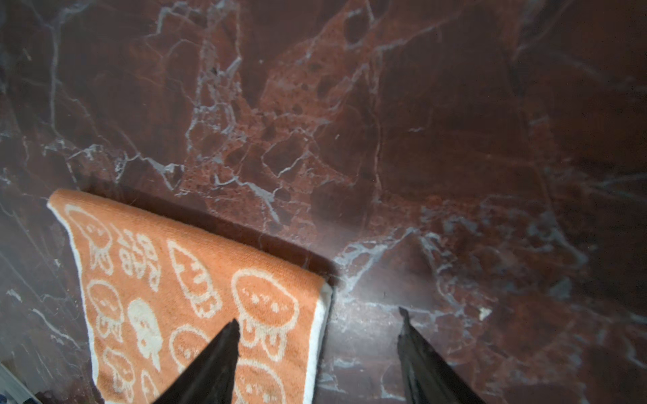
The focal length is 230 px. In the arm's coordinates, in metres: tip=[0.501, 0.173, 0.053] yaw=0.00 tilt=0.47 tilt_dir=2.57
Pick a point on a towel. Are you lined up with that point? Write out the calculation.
Towel: pixel (169, 279)
Where the gripper would land: (339, 283)
Error right in the image ≈ -0.132 m
Error up in the image ≈ -0.022 m
Image right, in the arm's axes = (cos(yaw), sin(yaw)) = (cos(0.00), sin(0.00)) = (1.000, 0.000)
Image up, in the arm's axes = (-sin(yaw), cos(yaw)) = (0.000, 1.000)
Move = error right · image right + error up · image up = -0.132 · (1.000, 0.000) + (-0.022) · (0.000, 1.000) = (-0.132, -0.022) m
Target = tip + move = (0.501, 0.173) + (-0.132, -0.022) = (0.369, 0.151) m
Length of the move = √((-0.132)² + (-0.022)²) = 0.134 m
Lined up (within 0.02 m)? 0.134 ≥ 0.02, so no
